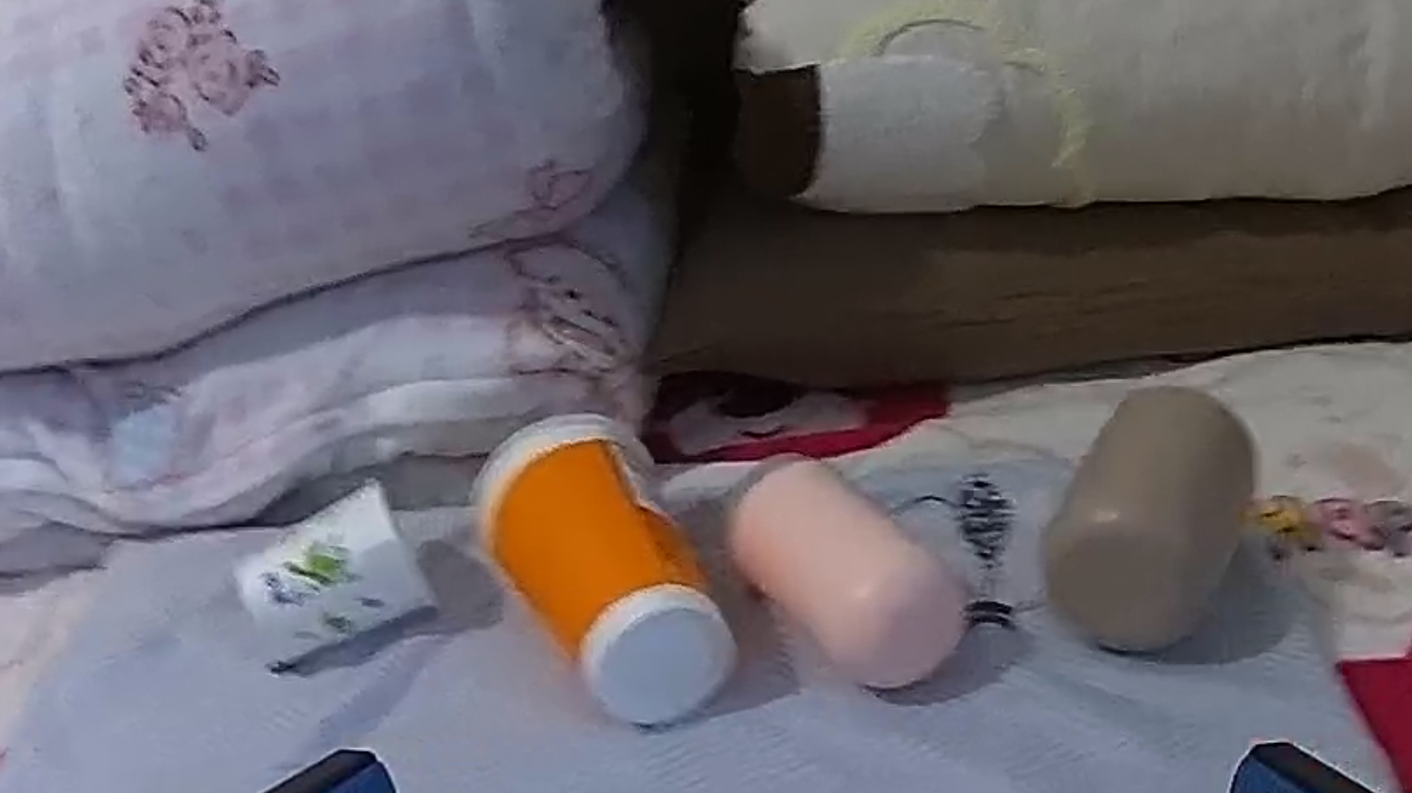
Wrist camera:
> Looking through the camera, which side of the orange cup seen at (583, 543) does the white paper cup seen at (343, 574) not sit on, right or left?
Right
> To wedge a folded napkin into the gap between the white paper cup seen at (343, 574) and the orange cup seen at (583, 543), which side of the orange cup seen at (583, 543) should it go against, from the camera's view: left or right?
Left
